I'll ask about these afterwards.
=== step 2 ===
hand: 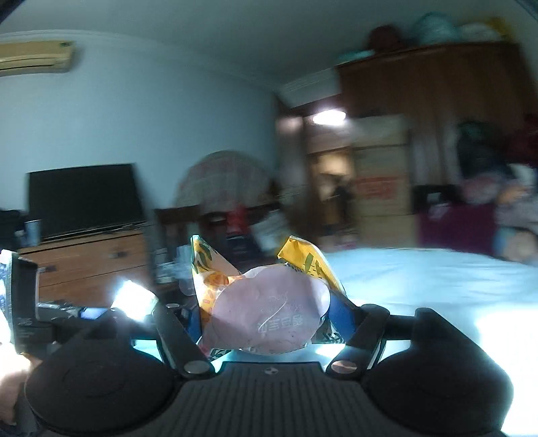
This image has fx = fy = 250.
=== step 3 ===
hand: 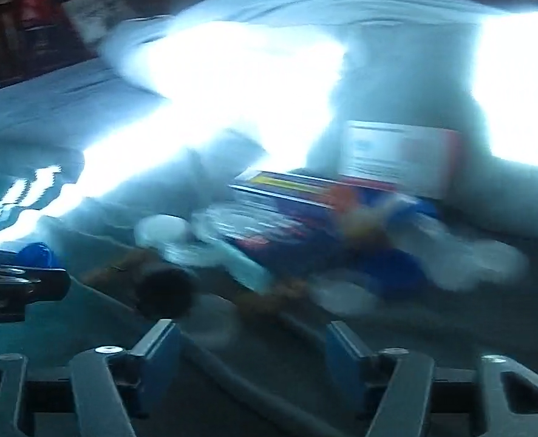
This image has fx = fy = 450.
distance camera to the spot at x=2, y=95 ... 3 feet
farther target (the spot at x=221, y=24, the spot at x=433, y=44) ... The spot at x=221, y=24
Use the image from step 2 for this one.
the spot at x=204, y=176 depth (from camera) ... 7 feet
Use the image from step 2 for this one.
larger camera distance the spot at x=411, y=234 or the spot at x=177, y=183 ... The spot at x=177, y=183
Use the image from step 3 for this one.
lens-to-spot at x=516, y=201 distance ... 1 foot
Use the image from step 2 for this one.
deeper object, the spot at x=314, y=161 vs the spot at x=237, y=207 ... The spot at x=314, y=161
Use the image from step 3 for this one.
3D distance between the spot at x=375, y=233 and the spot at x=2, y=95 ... 3 feet
